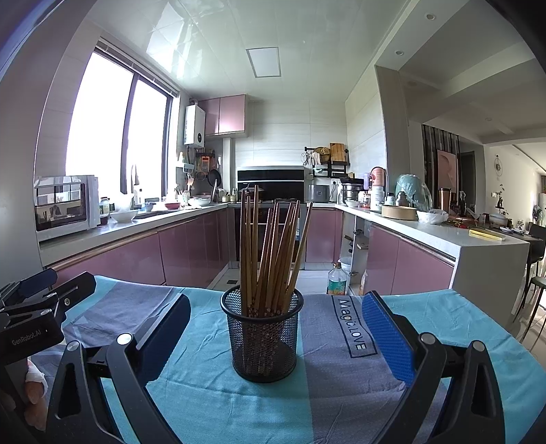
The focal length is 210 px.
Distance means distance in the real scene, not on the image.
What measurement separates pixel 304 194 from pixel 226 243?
1212mm

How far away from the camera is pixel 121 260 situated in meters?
0.738

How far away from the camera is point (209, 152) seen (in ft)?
9.339

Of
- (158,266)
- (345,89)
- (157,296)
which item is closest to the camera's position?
(157,296)

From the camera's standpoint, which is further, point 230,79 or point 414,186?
point 230,79

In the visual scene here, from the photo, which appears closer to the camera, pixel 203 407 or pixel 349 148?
pixel 203 407

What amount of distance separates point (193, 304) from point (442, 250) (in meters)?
0.735

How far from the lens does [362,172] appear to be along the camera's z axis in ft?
7.335

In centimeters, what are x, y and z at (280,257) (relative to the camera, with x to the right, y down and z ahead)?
(0.9, 4.5, 26.2)

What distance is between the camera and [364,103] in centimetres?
191.4

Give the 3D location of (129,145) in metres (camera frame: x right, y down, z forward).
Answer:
(-1.324, -0.730, 1.539)

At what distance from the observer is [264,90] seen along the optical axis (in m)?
2.396

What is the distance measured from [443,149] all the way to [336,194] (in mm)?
2340

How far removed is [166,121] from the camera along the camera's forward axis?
6.915 feet

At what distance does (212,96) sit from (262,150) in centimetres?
108.1

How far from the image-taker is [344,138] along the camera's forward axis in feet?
9.029

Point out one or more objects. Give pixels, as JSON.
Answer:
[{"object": "white counter", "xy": [445, 235]}, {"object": "black mesh cup", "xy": [263, 338]}]

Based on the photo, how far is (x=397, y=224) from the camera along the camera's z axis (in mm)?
872
